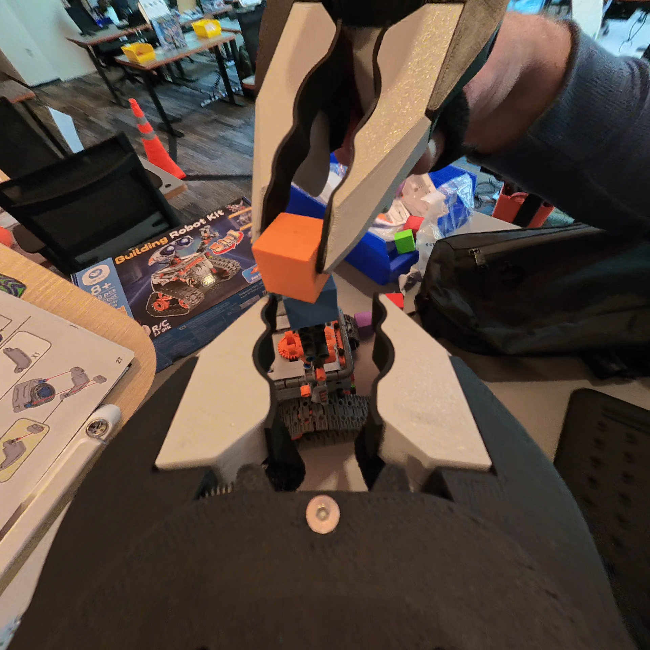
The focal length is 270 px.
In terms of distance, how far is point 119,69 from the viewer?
4.86m

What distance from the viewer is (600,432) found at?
28.9cm

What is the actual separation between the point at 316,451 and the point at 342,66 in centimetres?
33.0

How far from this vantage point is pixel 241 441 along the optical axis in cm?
6.5

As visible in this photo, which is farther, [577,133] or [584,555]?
[577,133]

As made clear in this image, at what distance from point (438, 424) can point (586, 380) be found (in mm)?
402

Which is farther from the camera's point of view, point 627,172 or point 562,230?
point 562,230

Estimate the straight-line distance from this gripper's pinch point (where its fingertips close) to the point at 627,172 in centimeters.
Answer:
25.3

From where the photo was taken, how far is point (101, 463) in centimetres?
6.1

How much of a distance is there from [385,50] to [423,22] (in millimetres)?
15

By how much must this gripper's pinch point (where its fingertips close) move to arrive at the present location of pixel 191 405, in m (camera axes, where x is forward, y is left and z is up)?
(-0.077, 0.036, -0.037)

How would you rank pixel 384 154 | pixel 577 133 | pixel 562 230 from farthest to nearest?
1. pixel 562 230
2. pixel 577 133
3. pixel 384 154

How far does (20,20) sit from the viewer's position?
4654 mm

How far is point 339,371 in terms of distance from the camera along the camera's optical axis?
9.84 inches

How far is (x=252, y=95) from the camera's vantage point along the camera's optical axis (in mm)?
3994

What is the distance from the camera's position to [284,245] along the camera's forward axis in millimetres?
106

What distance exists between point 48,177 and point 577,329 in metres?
1.39

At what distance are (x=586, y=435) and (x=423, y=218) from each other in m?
0.34

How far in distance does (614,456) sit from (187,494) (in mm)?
398

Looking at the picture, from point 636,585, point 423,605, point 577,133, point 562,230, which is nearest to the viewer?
point 423,605

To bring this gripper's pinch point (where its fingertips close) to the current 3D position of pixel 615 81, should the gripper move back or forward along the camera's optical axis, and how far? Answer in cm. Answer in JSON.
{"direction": "forward", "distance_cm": 2.0}

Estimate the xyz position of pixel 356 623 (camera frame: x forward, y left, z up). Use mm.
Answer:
(38, -4, -42)

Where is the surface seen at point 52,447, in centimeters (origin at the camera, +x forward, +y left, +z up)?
(16.8, 16.7, -7.5)

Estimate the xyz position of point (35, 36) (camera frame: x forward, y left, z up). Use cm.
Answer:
(483.5, 514.1, 512.3)

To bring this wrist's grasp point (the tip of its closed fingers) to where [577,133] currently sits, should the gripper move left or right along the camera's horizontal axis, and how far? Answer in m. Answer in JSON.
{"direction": "right", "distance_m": 0.173}

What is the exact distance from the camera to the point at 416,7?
102mm

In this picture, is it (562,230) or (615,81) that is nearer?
(615,81)
